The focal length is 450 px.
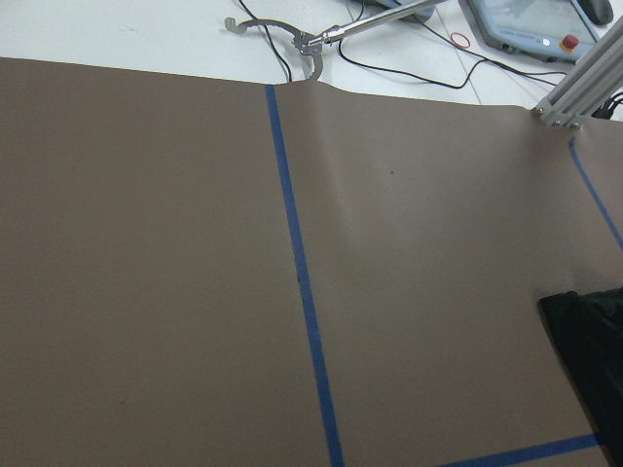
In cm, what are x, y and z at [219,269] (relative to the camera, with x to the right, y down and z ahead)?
(-7.7, 2.7, 37.6)

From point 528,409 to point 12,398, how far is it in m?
0.395

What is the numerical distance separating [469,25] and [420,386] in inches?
30.84

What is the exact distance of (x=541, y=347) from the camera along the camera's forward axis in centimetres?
42.5

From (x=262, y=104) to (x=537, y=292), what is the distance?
34.4cm

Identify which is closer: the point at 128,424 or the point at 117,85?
the point at 128,424

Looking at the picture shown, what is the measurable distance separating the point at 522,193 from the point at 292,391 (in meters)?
0.360

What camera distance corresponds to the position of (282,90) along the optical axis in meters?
0.500

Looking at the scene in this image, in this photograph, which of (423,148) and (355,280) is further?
(423,148)

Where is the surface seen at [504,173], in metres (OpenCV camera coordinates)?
(0.228, -0.074, 0.535)

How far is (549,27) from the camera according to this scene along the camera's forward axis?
932 mm

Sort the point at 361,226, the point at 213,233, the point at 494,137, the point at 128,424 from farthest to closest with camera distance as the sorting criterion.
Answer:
the point at 494,137, the point at 361,226, the point at 213,233, the point at 128,424

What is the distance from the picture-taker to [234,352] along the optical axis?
34.5cm

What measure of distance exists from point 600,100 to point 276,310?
1.655 feet

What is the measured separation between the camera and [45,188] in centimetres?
36.8

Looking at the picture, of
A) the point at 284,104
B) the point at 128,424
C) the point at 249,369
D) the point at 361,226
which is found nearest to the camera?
the point at 128,424

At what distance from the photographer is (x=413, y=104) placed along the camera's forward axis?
0.552 meters

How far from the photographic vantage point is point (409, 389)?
36.9cm

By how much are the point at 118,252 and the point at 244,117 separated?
7.58 inches

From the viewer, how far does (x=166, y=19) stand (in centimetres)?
66.2

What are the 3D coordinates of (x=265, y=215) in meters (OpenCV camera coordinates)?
(-0.043, -0.019, 0.414)

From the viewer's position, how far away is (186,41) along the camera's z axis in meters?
0.651

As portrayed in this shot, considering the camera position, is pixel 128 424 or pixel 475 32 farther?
pixel 475 32
